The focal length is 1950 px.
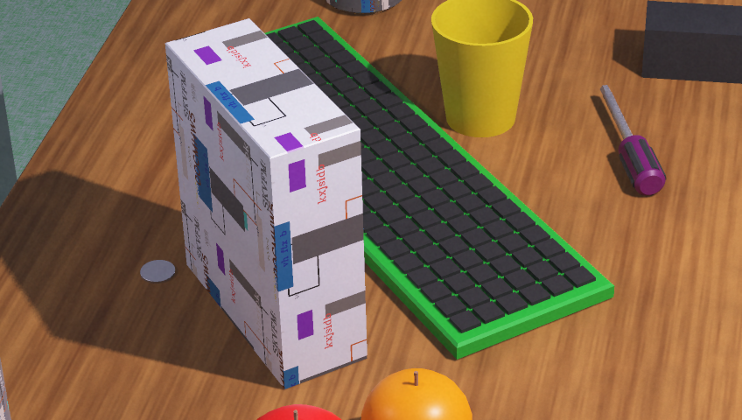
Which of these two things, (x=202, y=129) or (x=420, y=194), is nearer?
(x=202, y=129)

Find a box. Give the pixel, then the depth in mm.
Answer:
(270, 199), 1216 mm

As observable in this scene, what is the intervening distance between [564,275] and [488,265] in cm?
5.5

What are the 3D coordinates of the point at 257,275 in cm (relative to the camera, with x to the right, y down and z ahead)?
(-7.4, 4.3, 128.4)

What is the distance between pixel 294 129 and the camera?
122.0 cm

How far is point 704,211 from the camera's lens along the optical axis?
4.784 feet

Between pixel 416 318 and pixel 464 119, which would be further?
pixel 464 119

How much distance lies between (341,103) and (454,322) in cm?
28.7

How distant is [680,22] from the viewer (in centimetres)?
159.1

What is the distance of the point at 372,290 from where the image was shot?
1.390 m

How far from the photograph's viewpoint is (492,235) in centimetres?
141.3

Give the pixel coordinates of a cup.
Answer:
(481, 68)

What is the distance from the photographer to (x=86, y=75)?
1.631 metres

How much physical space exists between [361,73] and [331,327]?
0.352 m

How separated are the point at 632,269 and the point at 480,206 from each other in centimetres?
12.2

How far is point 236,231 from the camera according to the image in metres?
1.294

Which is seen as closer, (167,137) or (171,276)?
(171,276)

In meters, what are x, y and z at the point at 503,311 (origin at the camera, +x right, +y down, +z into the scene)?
(0.091, 0.070, 1.346)

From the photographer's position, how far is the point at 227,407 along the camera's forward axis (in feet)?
4.246
